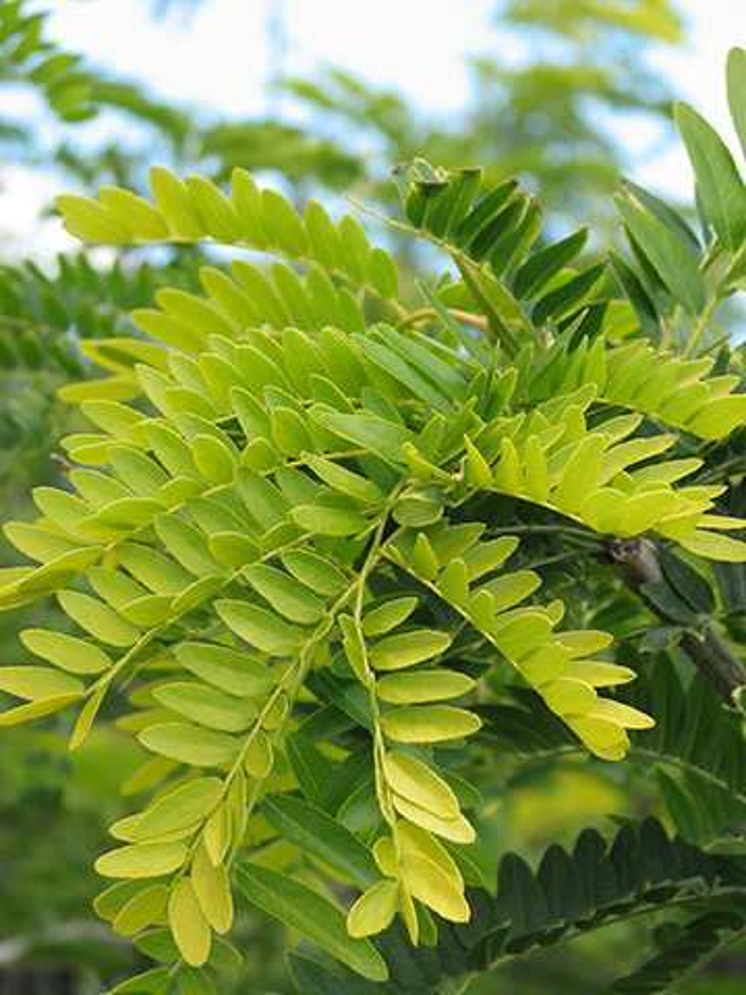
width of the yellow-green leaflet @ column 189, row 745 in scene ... 0.8cm
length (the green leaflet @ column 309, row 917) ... 3.8cm
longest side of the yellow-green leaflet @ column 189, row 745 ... 2.1cm
